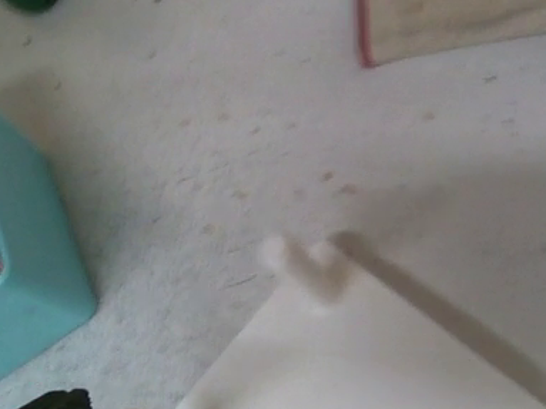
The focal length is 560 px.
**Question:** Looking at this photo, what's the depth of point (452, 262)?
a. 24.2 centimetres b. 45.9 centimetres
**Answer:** a. 24.2 centimetres

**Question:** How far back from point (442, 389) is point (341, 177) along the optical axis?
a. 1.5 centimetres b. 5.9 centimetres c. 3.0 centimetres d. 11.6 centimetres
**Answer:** b. 5.9 centimetres

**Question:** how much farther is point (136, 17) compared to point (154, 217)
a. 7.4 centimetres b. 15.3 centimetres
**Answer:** a. 7.4 centimetres

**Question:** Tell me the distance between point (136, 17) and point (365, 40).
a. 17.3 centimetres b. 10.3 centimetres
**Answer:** a. 17.3 centimetres

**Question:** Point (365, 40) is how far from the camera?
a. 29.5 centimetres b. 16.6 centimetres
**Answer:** a. 29.5 centimetres

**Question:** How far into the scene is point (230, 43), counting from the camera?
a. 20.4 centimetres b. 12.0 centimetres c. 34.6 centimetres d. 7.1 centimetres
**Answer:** c. 34.6 centimetres

